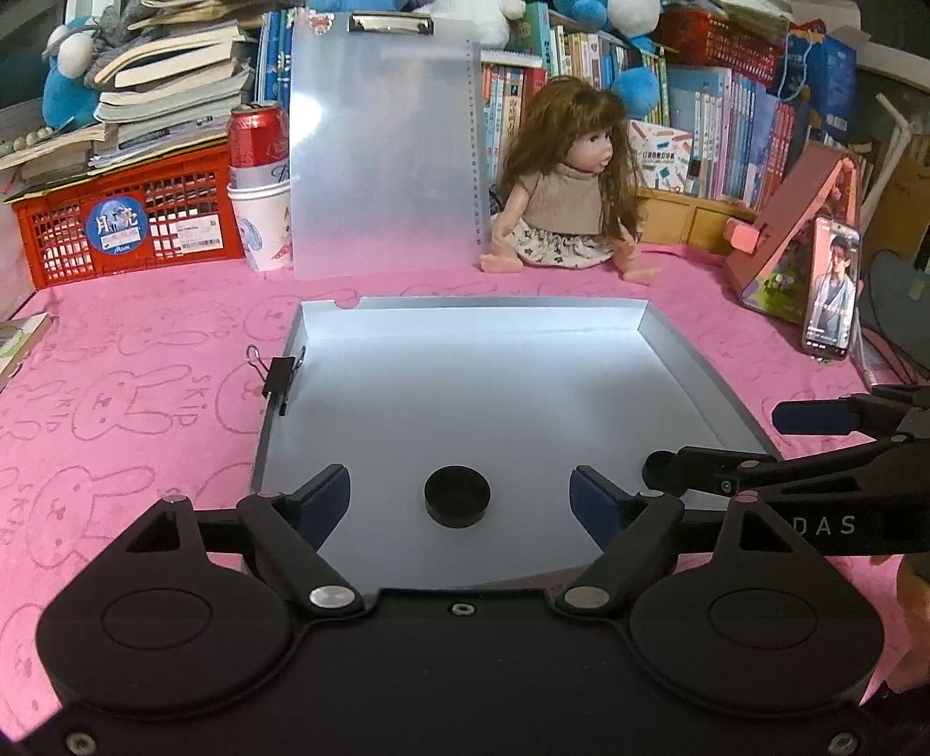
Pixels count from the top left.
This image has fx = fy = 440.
> width check, the round black disc at (x=457, y=494) vs 80 millimeters: is it wider
A. No
B. Yes
A.
> How much distance separates the camera from the round black disc at (x=457, y=494)?
A. 344 millimeters
B. 217 millimeters
B.
> How much distance separates the camera from the shallow white tray at (x=530, y=389)?
A. 191 millimeters
B. 474 millimeters
C. 301 millimeters
D. 121 millimeters
C.
> How far into the scene is the translucent clipboard at (x=389, y=182), counting from the camera?
A. 1151 millimeters
B. 711 millimeters
C. 1861 millimeters
D. 440 millimeters
D.
